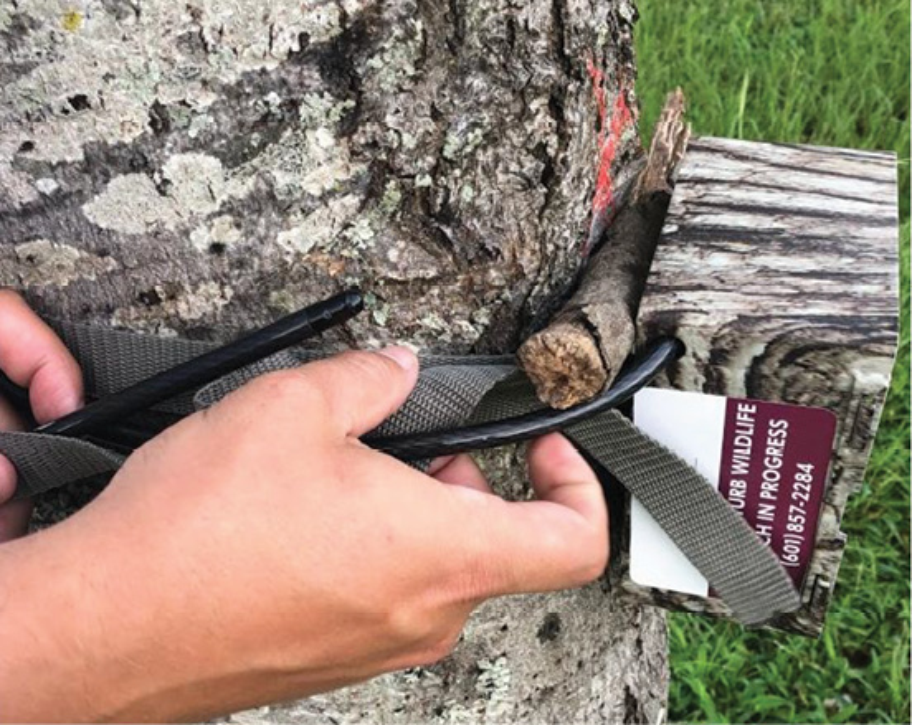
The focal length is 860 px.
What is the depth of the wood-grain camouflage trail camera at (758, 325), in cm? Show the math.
Edges: (826, 147), (789, 630)
Real span ≈ 12.9 cm
Span in the image = sqrt((826 - 789)^2 + (630 - 147)^2) = 484 px
Depth = focal length * real span / span in the image = 860 * 12.9 / 484 = 22.9 cm
